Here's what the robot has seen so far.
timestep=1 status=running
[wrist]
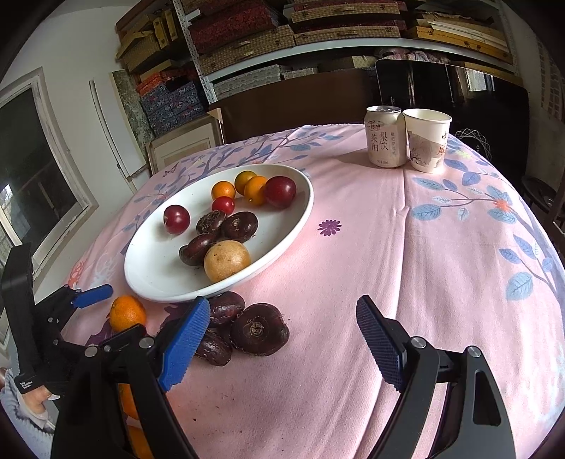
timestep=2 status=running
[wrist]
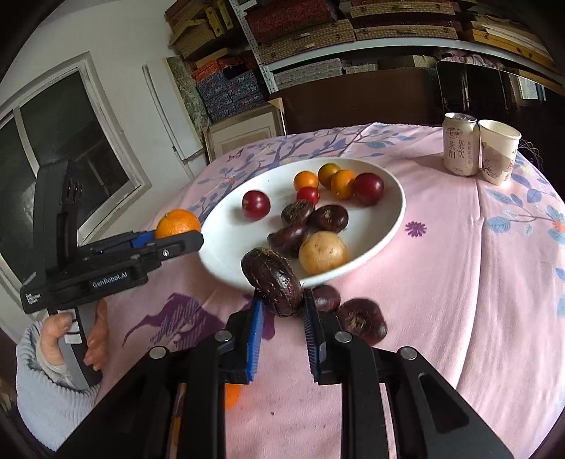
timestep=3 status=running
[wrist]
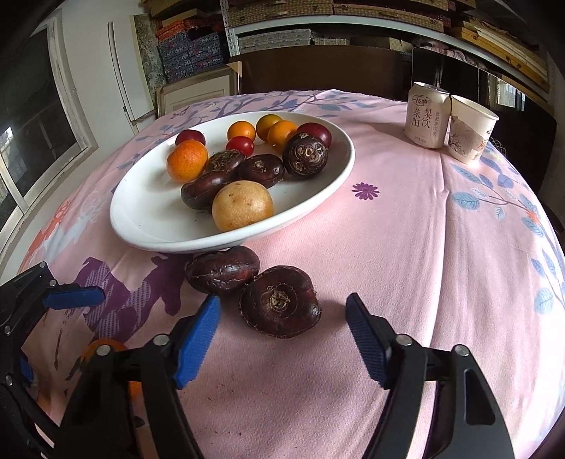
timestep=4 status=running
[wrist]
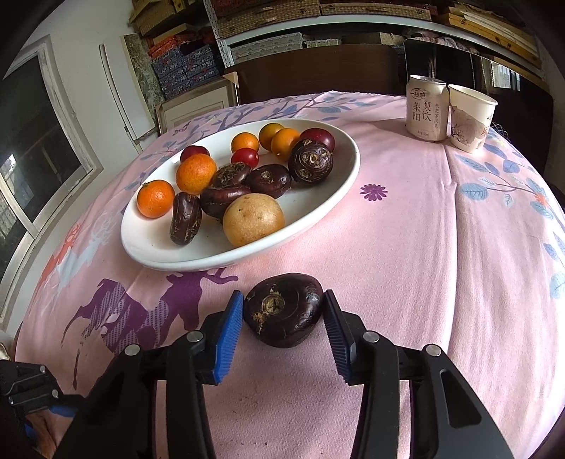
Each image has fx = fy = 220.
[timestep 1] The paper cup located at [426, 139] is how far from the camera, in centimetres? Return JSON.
{"estimate_cm": 22.0}

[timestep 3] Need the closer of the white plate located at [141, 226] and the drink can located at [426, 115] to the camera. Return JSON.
{"estimate": "white plate"}

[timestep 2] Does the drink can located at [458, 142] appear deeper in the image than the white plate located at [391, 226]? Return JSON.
{"estimate": true}

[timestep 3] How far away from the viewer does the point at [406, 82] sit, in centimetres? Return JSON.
{"estimate_cm": 66.9}

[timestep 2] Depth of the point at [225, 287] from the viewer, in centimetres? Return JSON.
{"estimate_cm": 23.9}

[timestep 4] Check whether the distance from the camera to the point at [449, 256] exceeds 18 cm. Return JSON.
{"estimate": false}

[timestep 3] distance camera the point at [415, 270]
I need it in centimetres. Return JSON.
{"estimate_cm": 12.9}

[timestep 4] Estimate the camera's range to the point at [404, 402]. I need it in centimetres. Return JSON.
{"estimate_cm": 7.6}

